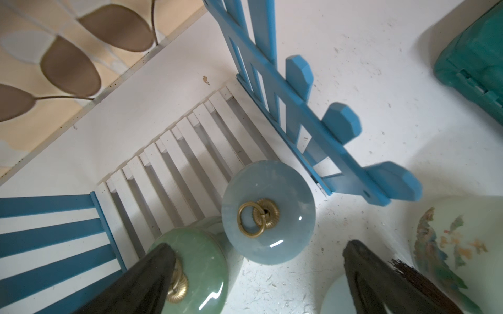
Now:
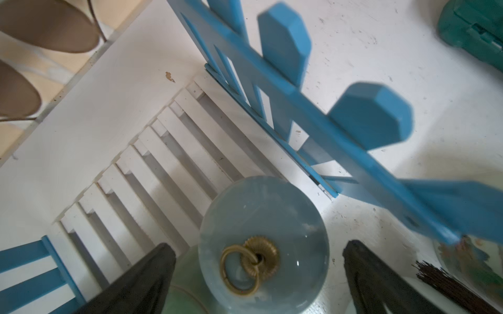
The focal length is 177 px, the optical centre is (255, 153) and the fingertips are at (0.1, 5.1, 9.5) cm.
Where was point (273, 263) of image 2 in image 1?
[274, 218]
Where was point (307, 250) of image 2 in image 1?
[298, 216]
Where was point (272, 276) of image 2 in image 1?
[273, 227]
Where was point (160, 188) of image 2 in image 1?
[188, 167]
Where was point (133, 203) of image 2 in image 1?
[165, 176]
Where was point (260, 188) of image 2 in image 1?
[270, 171]
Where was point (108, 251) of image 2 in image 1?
[140, 212]
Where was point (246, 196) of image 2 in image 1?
[259, 176]
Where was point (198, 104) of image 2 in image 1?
[227, 105]
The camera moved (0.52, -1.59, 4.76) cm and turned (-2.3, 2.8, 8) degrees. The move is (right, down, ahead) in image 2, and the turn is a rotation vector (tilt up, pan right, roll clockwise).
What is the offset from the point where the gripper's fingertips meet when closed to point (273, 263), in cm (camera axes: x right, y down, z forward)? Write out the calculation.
In image 1: (274, 218)
Lens distortion: small
With the camera's turn undone = (274, 218) rotated by (2.3, -2.8, -8) degrees = (273, 207)
Disparity in y = 207 - 263 = -56 px
Pixels from centre = 207 - 153 = 54 px
Depth = (focal length * move down - pixels from centre * move ahead) / disparity = (177 * (-1.59) - 54 * 4.76) / (-56) = (-281.43 - 257.04) / (-56) = -538.47 / (-56) = 9.6 cm
Right of the camera: about 1.0 cm
Down from the camera: about 5.6 cm
Offset = (right, down, depth) - fingertips = (1.0, 5.6, 9.6) - (0.1, 5.1, 9.5) = (0.9, 0.5, 0.1) cm
Between the fingers? yes
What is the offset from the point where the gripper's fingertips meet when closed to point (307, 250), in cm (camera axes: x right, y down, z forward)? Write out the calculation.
In image 1: (298, 216)
Lens distortion: small
With the camera's turn undone = (298, 216) rotated by (2.3, -2.8, -8) degrees = (296, 202)
Disparity in y = 202 - 250 = -48 px
Pixels from centre = 202 - 153 = 49 px
Depth = (focal length * move down - pixels from centre * move ahead) / disparity = (177 * (-1.59) - 49 * 4.76) / (-48) = (-281.43 - 233.24) / (-48) = -514.67 / (-48) = 10.7 cm
Right of the camera: about 3.1 cm
Down from the camera: about 5.5 cm
Offset = (right, down, depth) - fingertips = (3.1, 5.5, 10.7) - (0.1, 5.1, 9.5) = (3.0, 0.4, 1.2) cm
Between the fingers? maybe
